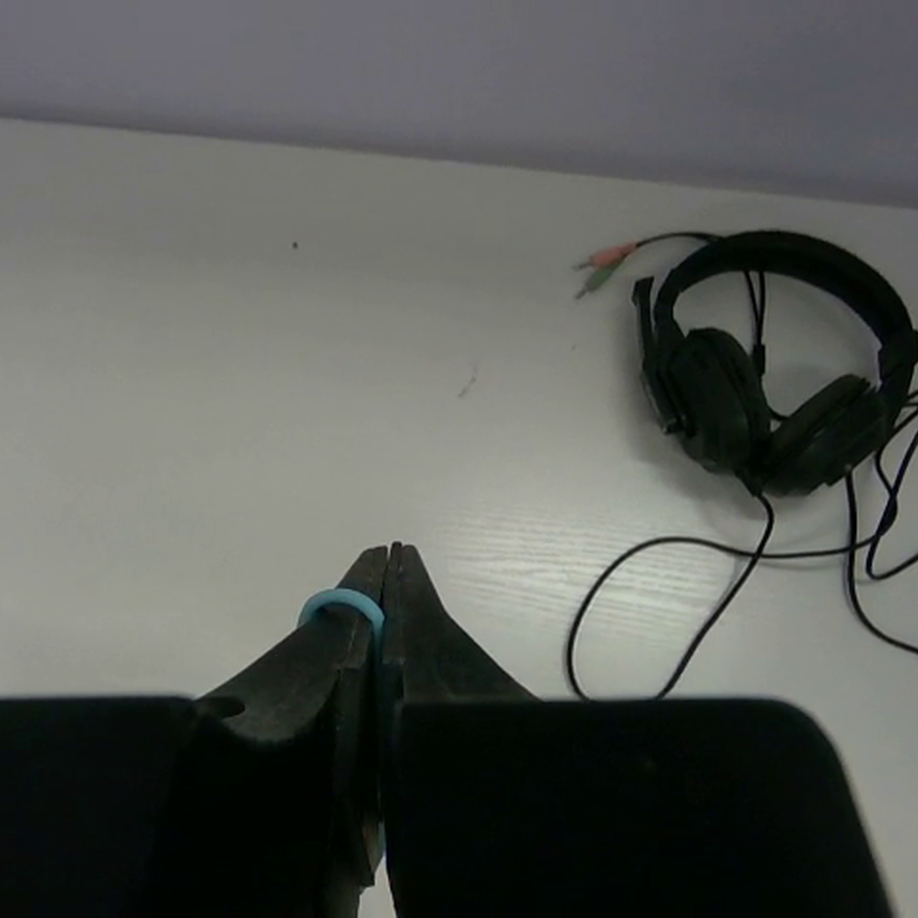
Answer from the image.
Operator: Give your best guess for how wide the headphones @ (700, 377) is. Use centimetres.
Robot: about 17.4 cm
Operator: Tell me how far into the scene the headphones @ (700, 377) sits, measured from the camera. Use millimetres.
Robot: about 445 mm
